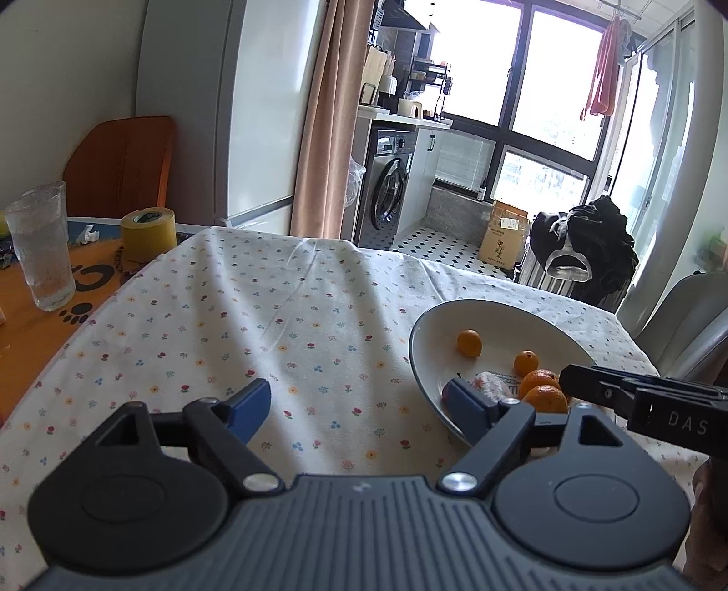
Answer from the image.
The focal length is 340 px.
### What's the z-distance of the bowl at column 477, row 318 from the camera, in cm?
33.6 centimeters

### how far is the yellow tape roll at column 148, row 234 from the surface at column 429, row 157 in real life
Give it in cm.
234.1 centimeters

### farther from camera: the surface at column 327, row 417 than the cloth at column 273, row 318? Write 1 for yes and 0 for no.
0

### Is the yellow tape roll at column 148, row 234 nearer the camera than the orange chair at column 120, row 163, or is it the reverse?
the yellow tape roll

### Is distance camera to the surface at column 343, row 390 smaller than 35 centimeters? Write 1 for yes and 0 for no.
1

